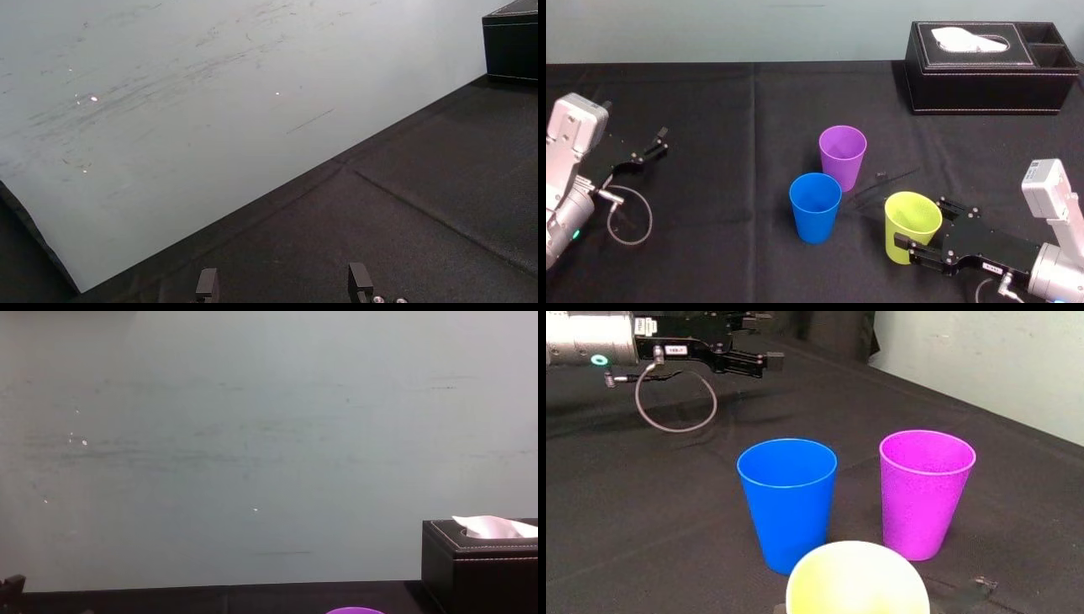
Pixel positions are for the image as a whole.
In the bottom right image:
physical length of the purple cup near [925, 493]:
9.6 centimeters.
the blue cup near [787, 503] depth from viewpoint:
23.0 centimeters.
width of the purple cup near [925, 493]:
5.3 centimeters.
